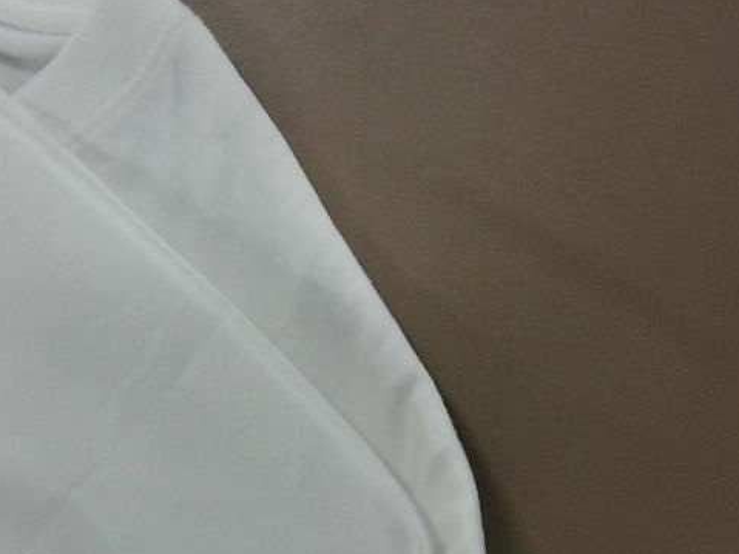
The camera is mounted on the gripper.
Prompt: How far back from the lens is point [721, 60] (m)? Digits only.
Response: 0.176

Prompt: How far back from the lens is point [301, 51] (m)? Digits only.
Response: 0.196

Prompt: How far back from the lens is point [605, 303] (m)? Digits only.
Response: 0.176

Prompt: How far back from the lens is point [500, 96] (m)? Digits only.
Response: 0.185

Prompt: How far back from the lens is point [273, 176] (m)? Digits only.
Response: 0.194

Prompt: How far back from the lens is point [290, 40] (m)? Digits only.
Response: 0.197

